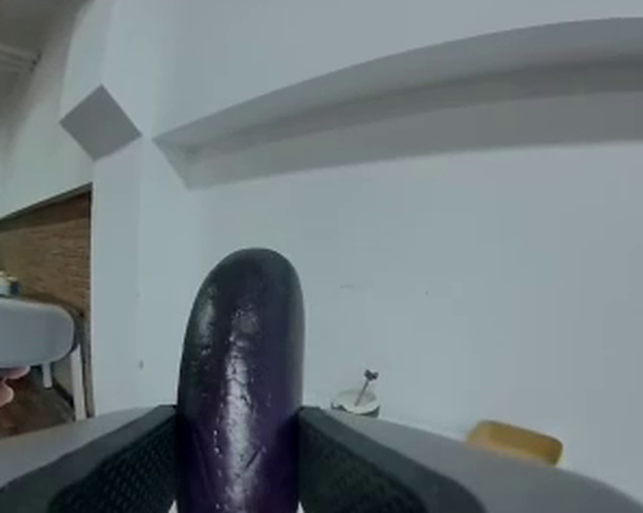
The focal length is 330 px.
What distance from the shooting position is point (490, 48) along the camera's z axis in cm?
53.8

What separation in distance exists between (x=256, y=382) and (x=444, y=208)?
66.7 cm

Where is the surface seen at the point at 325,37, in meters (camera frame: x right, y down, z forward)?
(0.029, -0.472, 0.638)

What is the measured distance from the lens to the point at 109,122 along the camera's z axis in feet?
3.02

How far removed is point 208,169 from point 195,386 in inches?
41.41

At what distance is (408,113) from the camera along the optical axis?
715 mm

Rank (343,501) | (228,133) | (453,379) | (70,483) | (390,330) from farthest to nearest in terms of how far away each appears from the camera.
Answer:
(228,133) > (390,330) > (453,379) > (343,501) > (70,483)

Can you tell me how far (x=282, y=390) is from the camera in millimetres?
103

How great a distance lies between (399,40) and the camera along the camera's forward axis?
568 mm

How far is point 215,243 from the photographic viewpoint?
102.6 centimetres

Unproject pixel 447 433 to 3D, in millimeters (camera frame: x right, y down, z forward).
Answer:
(290, 385, 682)

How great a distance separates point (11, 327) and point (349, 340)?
0.75 meters

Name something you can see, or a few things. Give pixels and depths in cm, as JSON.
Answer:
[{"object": "dark purple eggplant", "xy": [239, 371], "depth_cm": 10.0}]

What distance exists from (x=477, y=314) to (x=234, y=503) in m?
0.67

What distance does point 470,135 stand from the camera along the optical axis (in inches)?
25.82

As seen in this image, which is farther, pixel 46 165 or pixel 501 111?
pixel 46 165

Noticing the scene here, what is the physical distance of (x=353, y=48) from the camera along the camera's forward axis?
24.04 inches

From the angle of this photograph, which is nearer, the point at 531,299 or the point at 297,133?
the point at 531,299
